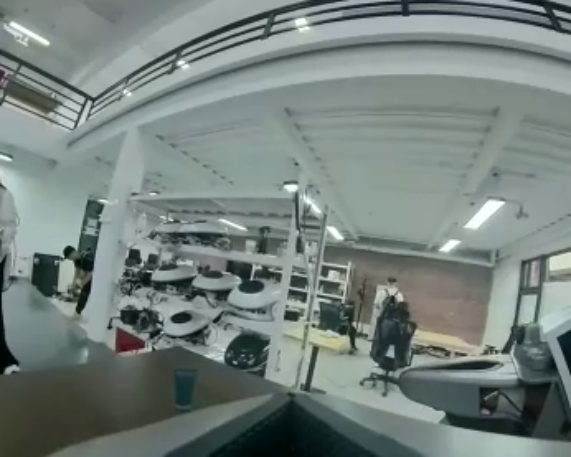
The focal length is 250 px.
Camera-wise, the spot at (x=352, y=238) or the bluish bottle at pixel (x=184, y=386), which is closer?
The bluish bottle at pixel (x=184, y=386)
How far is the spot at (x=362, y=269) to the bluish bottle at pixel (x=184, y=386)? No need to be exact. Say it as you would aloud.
Four hundred seventy-three centimetres
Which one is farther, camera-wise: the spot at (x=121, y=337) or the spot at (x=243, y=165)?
The spot at (x=243, y=165)
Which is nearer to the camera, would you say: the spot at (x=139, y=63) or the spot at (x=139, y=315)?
The spot at (x=139, y=315)
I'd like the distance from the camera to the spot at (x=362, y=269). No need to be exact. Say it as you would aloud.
Four hundred seventy-three centimetres
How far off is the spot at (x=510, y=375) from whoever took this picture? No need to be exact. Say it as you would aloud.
Thirteen centimetres
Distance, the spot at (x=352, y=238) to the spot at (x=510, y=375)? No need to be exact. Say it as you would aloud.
Four hundred seventy-eight centimetres
